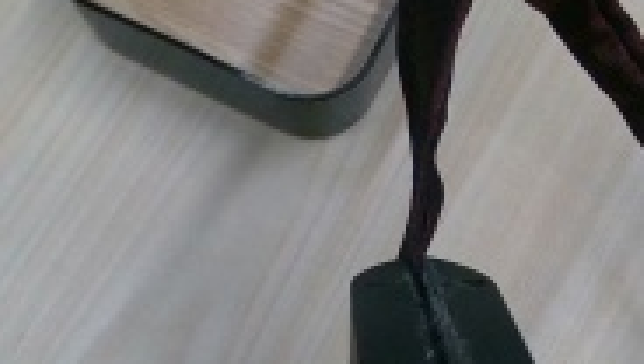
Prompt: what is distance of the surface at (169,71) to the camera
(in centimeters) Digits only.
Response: 23.7

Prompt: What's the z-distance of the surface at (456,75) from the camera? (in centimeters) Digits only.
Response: 23.9

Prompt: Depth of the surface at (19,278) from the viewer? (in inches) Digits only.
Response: 8.8

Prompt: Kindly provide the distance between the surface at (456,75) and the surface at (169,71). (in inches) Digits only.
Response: 3.5

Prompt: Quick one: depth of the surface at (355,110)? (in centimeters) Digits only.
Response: 22.5

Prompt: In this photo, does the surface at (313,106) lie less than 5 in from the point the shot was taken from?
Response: No.

